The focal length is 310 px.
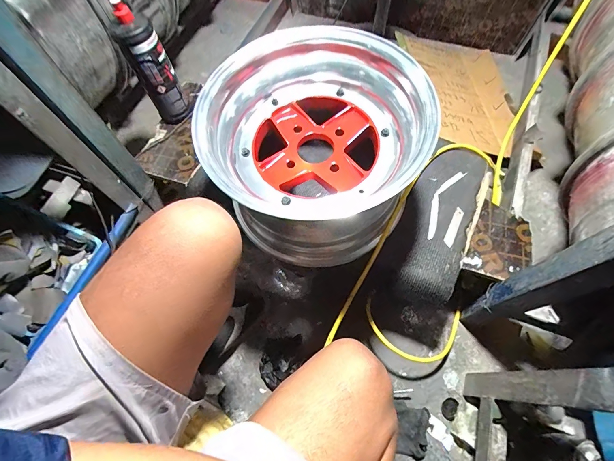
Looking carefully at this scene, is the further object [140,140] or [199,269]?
[140,140]

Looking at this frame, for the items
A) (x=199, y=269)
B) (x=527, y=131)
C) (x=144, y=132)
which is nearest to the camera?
(x=199, y=269)

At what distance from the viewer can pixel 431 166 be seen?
69.6cm

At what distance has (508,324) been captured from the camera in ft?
2.319

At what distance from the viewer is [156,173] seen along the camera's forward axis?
742mm

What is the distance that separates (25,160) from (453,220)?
41.68 inches

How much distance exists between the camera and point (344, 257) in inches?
24.29

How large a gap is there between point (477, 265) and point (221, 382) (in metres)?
0.587

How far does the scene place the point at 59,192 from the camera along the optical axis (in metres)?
0.802

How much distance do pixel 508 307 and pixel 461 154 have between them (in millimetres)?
351

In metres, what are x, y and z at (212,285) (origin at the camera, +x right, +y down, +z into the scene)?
(-0.098, 0.057, 0.325)

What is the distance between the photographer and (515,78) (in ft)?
3.452

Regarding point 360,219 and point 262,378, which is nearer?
point 360,219

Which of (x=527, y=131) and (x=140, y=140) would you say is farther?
(x=140, y=140)

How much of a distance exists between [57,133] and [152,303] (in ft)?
1.379

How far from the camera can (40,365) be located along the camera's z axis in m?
0.302

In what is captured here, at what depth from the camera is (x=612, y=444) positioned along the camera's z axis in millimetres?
460

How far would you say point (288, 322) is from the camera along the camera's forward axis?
0.746 m

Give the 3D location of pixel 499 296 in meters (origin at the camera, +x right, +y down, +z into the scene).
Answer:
(0.358, 0.122, 0.586)

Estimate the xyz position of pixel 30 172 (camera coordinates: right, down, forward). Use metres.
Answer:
(-0.716, -0.149, 0.814)

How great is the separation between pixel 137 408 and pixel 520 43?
55.52 inches

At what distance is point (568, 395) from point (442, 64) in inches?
39.79

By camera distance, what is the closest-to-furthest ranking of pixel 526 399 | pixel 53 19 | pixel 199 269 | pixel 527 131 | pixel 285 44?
pixel 199 269, pixel 526 399, pixel 285 44, pixel 53 19, pixel 527 131
